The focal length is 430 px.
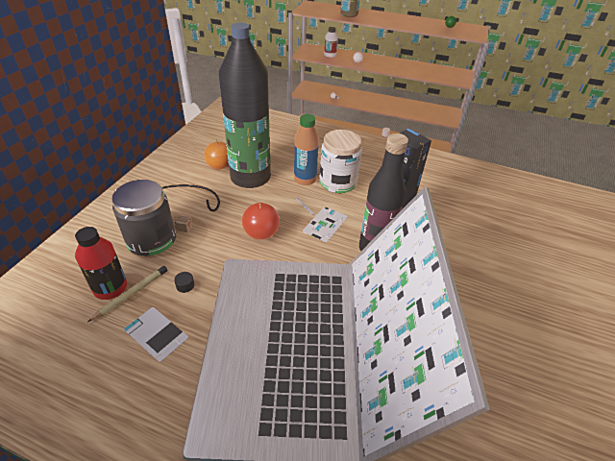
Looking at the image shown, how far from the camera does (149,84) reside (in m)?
1.117

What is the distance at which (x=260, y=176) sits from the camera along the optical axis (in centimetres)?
89.6

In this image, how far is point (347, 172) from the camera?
86.3cm

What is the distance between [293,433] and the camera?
54.1 centimetres

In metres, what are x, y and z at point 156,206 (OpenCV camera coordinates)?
(-0.246, -0.038, 0.703)

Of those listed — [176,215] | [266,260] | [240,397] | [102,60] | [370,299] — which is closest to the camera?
[240,397]

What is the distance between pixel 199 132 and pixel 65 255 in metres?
0.444

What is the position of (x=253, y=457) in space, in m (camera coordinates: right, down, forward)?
(-0.065, 0.274, 0.521)

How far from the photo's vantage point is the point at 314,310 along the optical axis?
67.6cm

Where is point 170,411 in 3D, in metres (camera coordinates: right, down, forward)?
(-0.180, 0.238, 0.568)

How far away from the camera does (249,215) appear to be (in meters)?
0.762

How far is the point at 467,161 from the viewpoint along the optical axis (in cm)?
100.7

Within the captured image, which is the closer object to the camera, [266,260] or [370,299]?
[370,299]

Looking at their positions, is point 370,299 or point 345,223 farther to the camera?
point 345,223

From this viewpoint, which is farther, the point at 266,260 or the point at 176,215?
the point at 176,215

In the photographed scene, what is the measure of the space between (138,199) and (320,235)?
12.75 inches

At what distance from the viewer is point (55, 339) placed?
0.638 meters

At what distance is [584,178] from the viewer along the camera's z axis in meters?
2.417

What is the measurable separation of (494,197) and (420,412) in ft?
1.943

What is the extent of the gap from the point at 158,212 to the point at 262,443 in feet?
1.279

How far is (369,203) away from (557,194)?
49.2 cm

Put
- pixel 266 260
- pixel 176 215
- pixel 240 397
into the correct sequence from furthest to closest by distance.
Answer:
1. pixel 176 215
2. pixel 266 260
3. pixel 240 397

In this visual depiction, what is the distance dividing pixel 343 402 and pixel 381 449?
0.292ft
